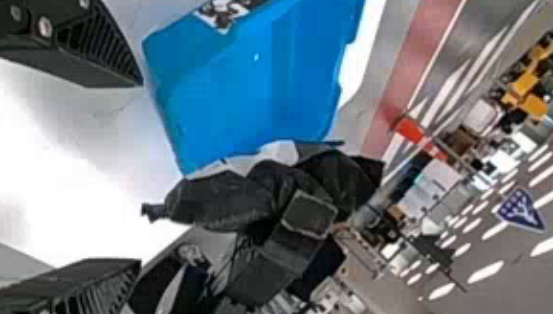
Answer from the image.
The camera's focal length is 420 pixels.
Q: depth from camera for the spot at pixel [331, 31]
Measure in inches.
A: 18.3 in.
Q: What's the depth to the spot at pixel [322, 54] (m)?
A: 0.499 m.
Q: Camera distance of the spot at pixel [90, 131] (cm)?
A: 37.8 cm.
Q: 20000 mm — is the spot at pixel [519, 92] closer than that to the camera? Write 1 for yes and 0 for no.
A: 1
